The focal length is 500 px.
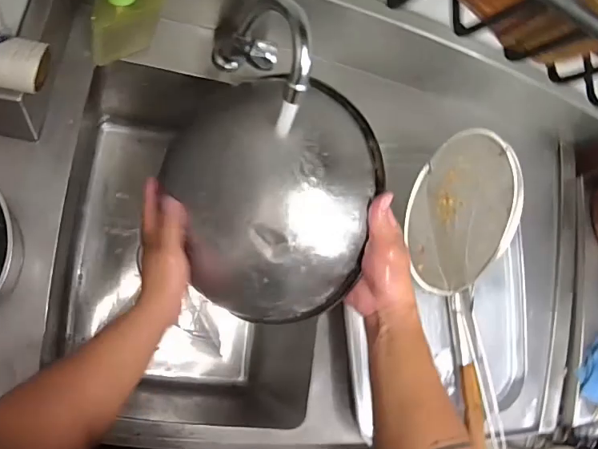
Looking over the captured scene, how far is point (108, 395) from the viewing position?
422 mm

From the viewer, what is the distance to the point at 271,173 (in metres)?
0.488

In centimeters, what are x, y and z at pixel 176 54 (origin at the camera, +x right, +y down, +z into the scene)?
(-16.9, -23.6, 64.2)

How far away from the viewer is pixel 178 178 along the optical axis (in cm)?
55.3

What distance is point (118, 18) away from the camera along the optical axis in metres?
0.533

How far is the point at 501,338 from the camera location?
791 mm

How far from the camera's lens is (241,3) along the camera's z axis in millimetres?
594

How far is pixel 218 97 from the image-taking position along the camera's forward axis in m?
0.612

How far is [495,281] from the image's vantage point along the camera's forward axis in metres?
0.805

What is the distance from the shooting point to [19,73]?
1.238ft
